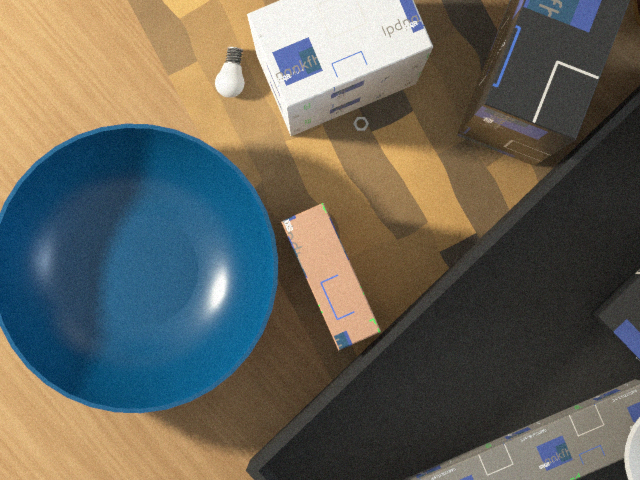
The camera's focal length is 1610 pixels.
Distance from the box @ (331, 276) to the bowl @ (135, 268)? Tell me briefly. ~15.5 centimetres
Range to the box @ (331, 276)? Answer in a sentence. It's about 107.2 centimetres away.
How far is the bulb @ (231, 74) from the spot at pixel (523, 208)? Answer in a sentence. I get 22.7 centimetres.
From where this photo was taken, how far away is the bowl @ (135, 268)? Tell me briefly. 114.3 centimetres, roughly.
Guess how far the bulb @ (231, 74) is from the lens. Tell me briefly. Around 113.2 centimetres.
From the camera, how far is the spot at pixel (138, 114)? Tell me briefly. Looks like 115.1 centimetres.
